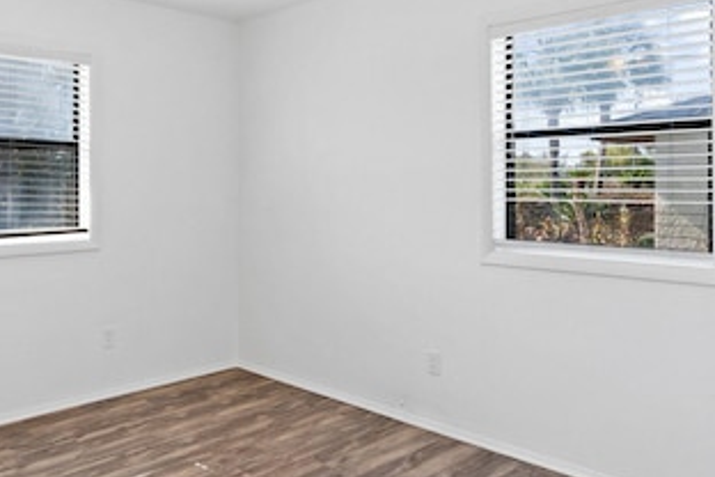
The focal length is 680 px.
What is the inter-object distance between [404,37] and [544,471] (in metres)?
2.34

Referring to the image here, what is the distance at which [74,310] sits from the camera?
3.97m

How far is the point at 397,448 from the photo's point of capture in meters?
3.65

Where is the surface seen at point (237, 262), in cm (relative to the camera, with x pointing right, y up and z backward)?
(-90, -17, -496)

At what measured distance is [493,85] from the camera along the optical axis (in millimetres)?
3654

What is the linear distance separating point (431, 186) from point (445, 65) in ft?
2.20

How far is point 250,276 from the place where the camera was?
4899 mm

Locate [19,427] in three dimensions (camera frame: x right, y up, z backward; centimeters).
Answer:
(-187, -105, -360)

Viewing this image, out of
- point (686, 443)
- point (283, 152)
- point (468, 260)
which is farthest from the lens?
point (283, 152)

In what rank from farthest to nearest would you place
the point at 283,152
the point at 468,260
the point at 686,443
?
the point at 283,152
the point at 468,260
the point at 686,443

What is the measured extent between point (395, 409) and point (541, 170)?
5.23ft

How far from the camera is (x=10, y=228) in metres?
3.70

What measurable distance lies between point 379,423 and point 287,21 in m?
2.62

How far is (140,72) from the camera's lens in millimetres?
4212

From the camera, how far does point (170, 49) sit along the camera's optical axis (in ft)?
14.4

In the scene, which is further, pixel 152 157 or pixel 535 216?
pixel 152 157

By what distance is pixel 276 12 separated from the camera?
4559 mm

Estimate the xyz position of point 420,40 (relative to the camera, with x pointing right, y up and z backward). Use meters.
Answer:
(0.34, 1.13, -3.85)

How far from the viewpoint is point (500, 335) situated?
3.69m

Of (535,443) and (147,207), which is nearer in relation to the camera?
(535,443)

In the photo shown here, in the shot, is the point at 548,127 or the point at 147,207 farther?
the point at 147,207

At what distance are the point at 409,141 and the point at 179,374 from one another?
222 centimetres

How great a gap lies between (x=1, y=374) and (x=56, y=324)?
41 centimetres
